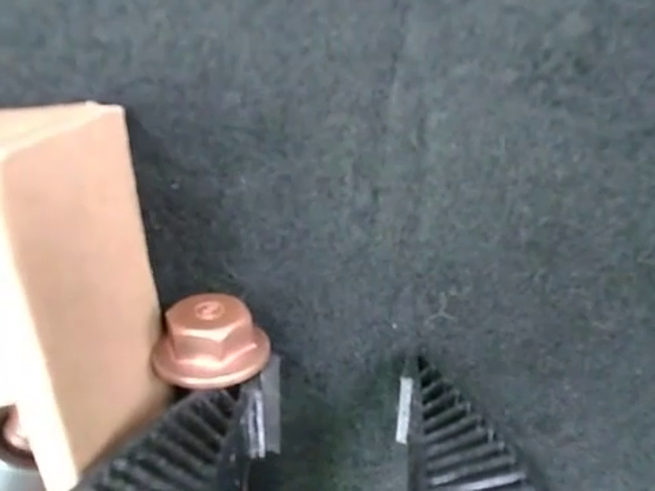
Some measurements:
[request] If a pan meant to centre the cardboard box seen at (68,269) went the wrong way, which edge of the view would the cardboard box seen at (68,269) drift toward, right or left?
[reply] left
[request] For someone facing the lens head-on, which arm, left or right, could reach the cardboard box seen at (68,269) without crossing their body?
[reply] right
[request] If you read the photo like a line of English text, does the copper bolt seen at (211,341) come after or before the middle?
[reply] before
